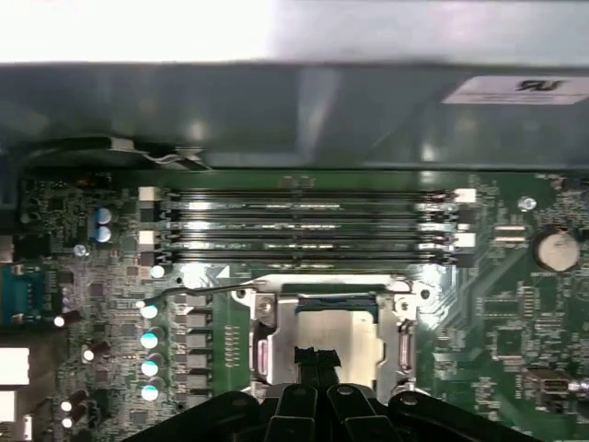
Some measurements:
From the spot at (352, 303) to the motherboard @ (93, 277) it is 13.5 centimeters.
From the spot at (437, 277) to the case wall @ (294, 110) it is 13.1 centimeters.
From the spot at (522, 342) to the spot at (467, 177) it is 9.2 centimeters.
